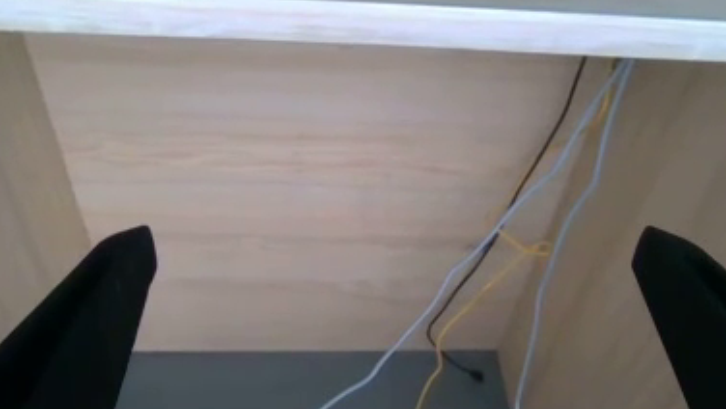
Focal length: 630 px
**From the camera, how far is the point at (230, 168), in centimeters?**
93.4 cm

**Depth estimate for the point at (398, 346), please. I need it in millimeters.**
1224 mm

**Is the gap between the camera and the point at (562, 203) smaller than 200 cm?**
Yes

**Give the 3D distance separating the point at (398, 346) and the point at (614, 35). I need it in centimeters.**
102.4 cm

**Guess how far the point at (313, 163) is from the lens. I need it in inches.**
36.9 in

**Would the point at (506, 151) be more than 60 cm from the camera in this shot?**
Yes

